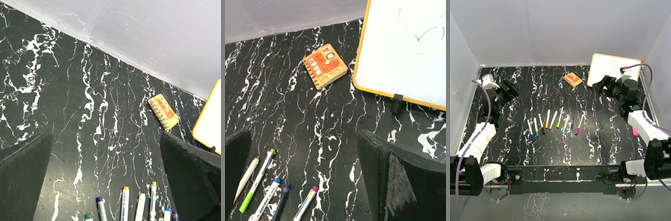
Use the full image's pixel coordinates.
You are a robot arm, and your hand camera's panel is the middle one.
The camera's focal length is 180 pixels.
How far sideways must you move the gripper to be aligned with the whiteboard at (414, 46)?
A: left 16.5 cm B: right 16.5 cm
B
